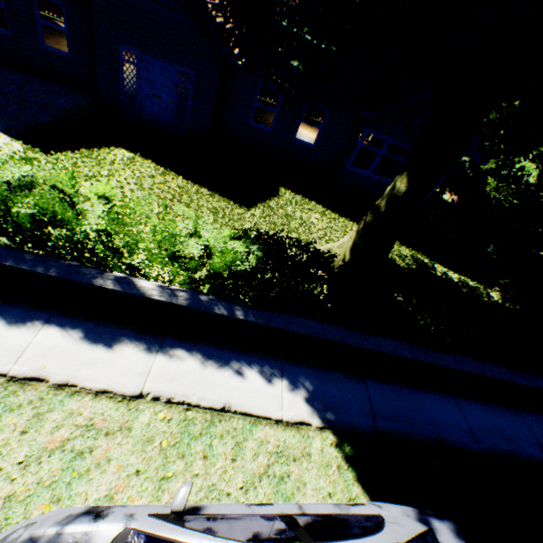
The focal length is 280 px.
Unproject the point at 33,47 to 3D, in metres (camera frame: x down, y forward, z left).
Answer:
(-8.35, 10.56, 8.89)

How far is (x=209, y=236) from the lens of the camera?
4745mm

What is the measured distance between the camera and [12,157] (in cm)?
436

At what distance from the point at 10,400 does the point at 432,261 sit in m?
11.9

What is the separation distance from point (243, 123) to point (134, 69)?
842 cm

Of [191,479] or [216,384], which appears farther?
[216,384]

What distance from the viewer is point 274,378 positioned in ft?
16.6

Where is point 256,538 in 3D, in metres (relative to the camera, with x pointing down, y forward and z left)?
(2.28, 2.38, 0.13)

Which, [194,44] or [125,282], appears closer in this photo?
[125,282]

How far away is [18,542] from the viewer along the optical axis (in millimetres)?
2289

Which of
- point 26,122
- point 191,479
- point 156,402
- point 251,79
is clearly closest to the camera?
point 191,479

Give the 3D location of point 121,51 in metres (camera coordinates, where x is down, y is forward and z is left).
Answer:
(-7.48, 9.63, 5.10)

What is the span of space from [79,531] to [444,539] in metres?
3.69

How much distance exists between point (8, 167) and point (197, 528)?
5.44 meters

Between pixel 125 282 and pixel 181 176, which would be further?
pixel 181 176

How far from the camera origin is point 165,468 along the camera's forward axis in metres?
3.64

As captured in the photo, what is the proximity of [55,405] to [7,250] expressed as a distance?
2477 mm

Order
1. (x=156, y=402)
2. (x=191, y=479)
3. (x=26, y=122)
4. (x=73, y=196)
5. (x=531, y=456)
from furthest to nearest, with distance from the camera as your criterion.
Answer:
(x=26, y=122), (x=531, y=456), (x=73, y=196), (x=156, y=402), (x=191, y=479)

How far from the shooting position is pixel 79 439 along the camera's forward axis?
3.56 metres

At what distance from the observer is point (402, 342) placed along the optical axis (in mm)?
5772

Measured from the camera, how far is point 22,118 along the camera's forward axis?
8523 mm

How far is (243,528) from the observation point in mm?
2498

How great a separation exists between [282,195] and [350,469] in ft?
28.0
